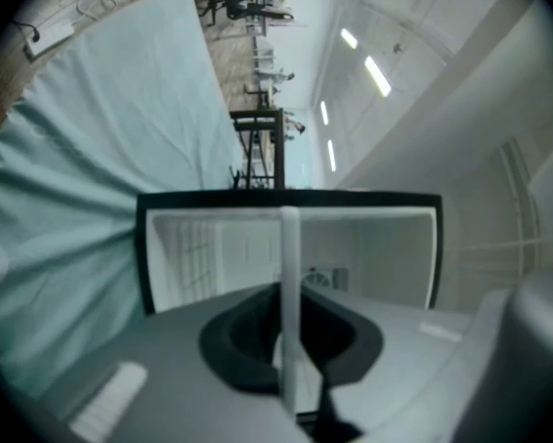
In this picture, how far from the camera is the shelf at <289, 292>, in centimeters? about 8.6 centimeters
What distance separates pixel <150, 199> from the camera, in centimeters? about 15.3 centimeters
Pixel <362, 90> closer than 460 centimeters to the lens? yes
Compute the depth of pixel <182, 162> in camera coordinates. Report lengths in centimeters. about 27.6 centimeters
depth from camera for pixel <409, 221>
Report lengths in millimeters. about 192 millimeters
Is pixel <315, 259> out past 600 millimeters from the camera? no
